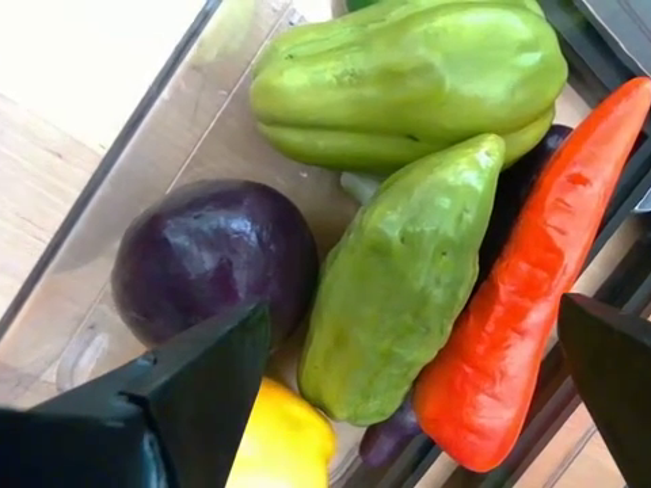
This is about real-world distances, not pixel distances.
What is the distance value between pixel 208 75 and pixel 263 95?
4.3 cm

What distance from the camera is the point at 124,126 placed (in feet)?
0.57

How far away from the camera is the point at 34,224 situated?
176 mm

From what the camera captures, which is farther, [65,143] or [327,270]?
[65,143]

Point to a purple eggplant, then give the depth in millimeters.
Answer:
[212, 258], 138 millimeters

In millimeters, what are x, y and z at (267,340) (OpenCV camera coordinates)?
(-14, 24, 110)

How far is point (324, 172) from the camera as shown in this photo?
0.19m

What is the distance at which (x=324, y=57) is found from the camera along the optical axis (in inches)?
5.32

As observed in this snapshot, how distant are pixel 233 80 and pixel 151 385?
0.447 ft

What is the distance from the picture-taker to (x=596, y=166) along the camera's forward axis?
0.13 metres

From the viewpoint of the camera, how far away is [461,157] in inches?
4.86

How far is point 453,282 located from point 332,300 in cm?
3.9

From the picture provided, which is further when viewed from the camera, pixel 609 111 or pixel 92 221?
pixel 92 221

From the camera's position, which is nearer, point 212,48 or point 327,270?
point 327,270

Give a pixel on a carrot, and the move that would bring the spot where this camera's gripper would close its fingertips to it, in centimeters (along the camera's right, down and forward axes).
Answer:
[529, 271], offset (4.8, -0.9, 3.4)

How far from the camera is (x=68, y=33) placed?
0.530 feet

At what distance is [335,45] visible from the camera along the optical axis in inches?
5.34

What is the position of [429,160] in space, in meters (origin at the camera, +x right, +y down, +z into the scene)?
(0.031, -0.024, 0.127)

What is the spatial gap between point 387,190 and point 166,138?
0.312 ft
